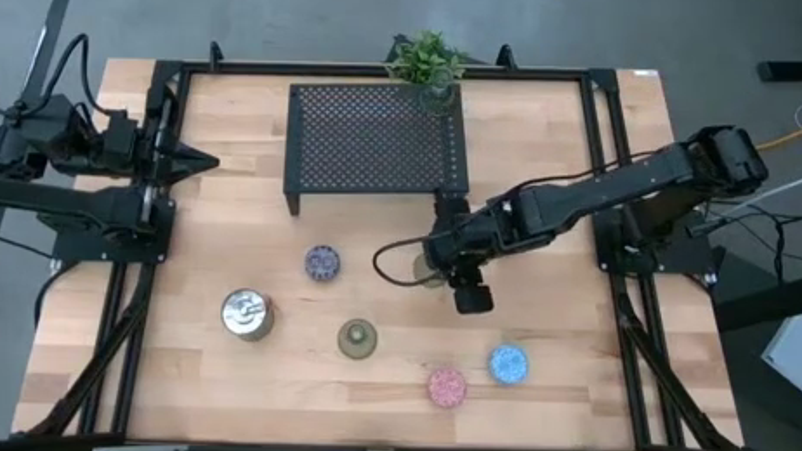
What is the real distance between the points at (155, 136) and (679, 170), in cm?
65.1
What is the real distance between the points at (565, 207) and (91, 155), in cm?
60.6
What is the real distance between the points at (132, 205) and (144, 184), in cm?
4.3
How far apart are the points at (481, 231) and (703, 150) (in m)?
0.299
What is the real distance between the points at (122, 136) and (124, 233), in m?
0.331
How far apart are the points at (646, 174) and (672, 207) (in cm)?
18.1
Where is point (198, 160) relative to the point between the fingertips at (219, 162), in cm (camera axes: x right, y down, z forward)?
-2.9, -0.2, 0.5
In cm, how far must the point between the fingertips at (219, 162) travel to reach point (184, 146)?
4.8
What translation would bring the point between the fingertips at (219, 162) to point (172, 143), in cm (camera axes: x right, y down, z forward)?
-5.6, -2.4, -1.6
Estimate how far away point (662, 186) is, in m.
0.671
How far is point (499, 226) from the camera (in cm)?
75.8
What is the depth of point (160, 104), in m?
0.712
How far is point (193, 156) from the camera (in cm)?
71.8
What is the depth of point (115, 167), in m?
0.681
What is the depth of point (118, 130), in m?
0.645
